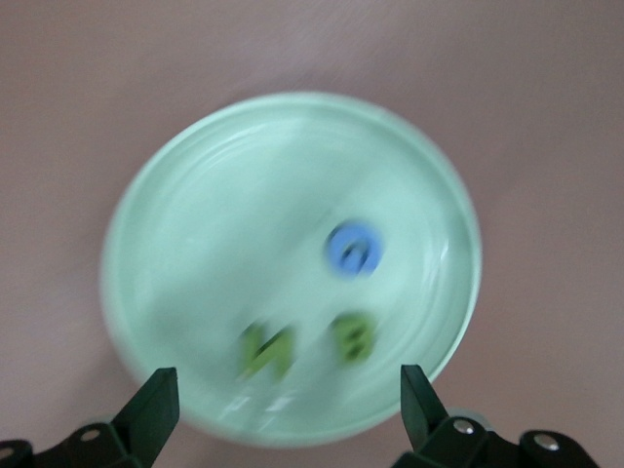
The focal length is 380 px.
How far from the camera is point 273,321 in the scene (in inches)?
9.07

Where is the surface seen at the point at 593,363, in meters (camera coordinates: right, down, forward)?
(0.199, 0.091, 0.266)

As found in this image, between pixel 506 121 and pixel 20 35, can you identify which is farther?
pixel 506 121

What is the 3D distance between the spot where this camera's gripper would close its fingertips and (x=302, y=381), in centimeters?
8.2

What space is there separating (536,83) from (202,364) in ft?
0.823

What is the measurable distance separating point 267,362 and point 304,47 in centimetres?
18.1

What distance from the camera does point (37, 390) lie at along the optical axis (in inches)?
9.12

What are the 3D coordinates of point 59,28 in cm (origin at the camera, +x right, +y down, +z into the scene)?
(-12.3, -10.0, 18.0)

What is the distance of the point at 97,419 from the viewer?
0.791ft

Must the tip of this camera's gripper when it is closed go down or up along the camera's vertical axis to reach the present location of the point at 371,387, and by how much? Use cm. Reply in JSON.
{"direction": "down", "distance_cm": 3.6}

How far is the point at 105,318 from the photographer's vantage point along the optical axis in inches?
8.79

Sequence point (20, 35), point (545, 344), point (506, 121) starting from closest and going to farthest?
point (20, 35), point (506, 121), point (545, 344)

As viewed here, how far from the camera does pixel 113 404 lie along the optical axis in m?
0.239

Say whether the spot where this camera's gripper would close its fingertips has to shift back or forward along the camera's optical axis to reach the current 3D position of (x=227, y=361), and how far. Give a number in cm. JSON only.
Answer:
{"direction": "forward", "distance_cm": 6.7}

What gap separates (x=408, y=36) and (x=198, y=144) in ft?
0.401

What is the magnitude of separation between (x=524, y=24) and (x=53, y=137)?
0.255m

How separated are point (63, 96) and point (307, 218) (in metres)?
0.140

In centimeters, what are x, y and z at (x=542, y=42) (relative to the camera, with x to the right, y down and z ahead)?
(12.4, -10.5, 20.3)

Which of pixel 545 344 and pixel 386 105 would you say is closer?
pixel 386 105

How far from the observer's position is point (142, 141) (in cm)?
19.8

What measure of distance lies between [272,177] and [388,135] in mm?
65

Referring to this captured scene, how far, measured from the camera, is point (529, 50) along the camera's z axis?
0.203m

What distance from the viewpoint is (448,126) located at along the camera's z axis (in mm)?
211

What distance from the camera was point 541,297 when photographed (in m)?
0.248

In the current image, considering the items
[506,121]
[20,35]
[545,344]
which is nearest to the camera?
[20,35]

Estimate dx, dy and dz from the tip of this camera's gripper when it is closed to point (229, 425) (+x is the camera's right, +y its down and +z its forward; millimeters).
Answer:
(-39, 51, 55)
